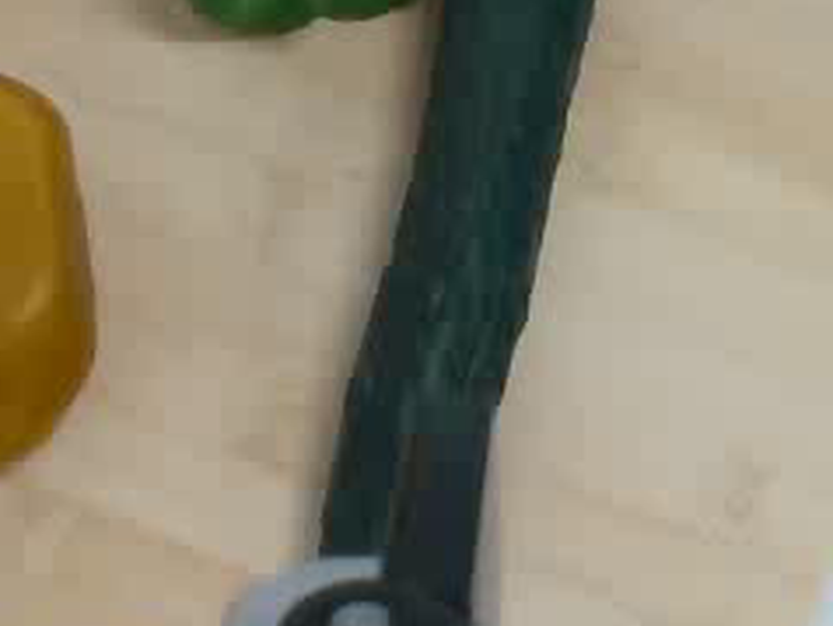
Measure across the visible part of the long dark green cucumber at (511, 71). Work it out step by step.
True size ≈ 3.4 cm
Edges: (436, 56), (573, 84)
Size in the image = √((573 - 436)² + (84 - 56)²) = 140 px
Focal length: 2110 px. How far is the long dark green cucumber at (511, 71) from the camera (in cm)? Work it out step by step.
Distance = focal length × true size / size in the image = 2110 × 3.4 / 140 = 51.2 cm
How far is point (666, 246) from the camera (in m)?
0.536
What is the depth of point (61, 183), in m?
0.487
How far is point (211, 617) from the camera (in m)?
0.495
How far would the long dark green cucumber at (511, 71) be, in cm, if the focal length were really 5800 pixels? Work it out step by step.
Distance = focal length × true size / size in the image = 5800 × 3.4 / 140 = 140.9 cm
